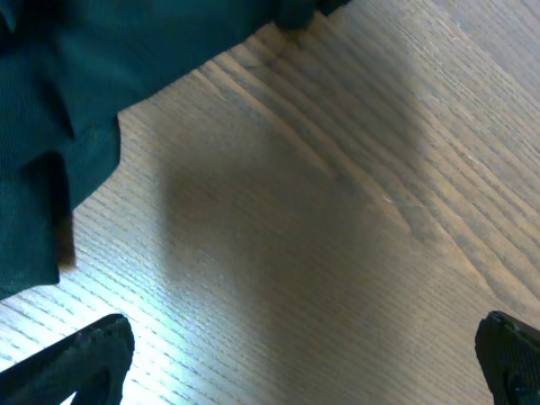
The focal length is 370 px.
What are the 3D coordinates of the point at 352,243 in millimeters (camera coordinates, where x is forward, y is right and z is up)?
(213, 49, -24)

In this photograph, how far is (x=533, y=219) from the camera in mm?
241

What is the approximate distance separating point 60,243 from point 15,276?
0.027 m

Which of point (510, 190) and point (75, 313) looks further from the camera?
point (510, 190)

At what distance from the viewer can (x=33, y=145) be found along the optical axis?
0.157 m

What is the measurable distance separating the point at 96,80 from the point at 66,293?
10.1 cm

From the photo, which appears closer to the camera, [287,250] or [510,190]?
[287,250]

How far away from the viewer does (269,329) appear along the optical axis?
200 millimetres

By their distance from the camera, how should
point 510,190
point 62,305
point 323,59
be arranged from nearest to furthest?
point 62,305 → point 323,59 → point 510,190

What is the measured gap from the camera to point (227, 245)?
0.198 metres

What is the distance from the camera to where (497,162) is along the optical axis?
238 millimetres

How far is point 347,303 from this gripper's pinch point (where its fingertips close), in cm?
12.3

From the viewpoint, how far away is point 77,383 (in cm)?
7.7

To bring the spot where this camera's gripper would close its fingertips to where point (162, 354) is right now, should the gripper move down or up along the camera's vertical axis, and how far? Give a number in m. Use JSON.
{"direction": "down", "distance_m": 0.043}

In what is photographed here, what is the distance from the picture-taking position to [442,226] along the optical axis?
22.6cm

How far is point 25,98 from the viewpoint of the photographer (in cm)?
15.6

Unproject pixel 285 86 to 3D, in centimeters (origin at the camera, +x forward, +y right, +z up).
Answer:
(21.0, 0.9, 6.7)

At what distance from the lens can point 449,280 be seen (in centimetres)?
22.4

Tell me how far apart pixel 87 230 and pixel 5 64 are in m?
0.076

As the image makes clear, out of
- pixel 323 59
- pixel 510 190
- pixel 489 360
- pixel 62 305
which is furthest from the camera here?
pixel 510 190

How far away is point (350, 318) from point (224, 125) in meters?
0.131

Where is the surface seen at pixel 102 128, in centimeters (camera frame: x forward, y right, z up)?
(18.2, -7.9, 3.5)

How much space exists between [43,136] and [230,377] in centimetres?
14.4

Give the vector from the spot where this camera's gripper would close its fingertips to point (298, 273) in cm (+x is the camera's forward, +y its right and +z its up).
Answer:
(11.0, 0.8, -0.6)

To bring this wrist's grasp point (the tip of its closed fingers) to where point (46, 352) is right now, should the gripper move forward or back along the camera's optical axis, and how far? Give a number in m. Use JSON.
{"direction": "back", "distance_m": 0.021}

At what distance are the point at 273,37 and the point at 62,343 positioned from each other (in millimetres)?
186

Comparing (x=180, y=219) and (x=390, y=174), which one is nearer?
(x=180, y=219)
